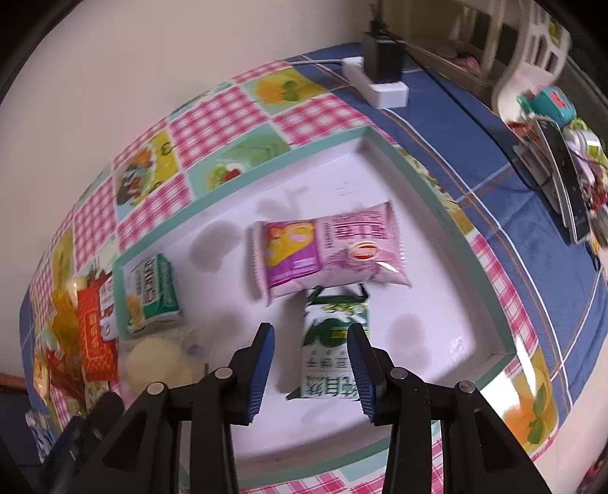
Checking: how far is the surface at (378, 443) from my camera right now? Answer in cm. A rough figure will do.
Roughly 12 cm
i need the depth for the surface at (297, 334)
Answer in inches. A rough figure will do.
Roughly 7 in
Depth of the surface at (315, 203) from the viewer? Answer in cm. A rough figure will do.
Roughly 20 cm
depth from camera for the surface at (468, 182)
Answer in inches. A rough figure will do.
Roughly 7 in
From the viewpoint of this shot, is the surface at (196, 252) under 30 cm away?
Yes
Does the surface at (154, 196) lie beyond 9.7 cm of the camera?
Yes
